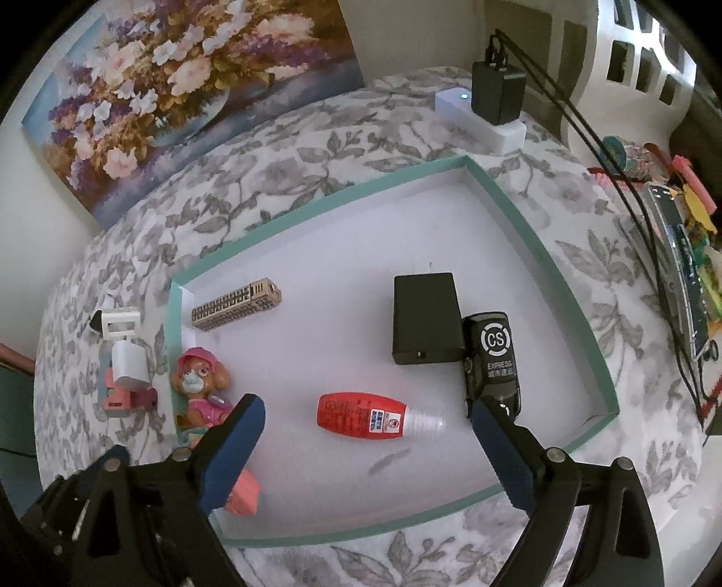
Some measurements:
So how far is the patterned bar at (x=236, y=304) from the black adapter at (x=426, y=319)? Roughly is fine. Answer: About 5 in.
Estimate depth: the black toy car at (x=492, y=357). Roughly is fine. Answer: I'd estimate 5 in.
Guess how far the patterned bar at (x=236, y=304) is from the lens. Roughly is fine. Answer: It's roughly 8 in from the lens.
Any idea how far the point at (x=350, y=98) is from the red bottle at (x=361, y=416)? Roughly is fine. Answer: It's about 16 in.
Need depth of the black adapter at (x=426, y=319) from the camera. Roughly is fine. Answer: 6 in, roughly.
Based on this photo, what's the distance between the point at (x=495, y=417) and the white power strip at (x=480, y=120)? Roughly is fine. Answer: Roughly 11 in.
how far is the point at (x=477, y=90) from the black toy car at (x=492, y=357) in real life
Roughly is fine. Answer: About 10 in.
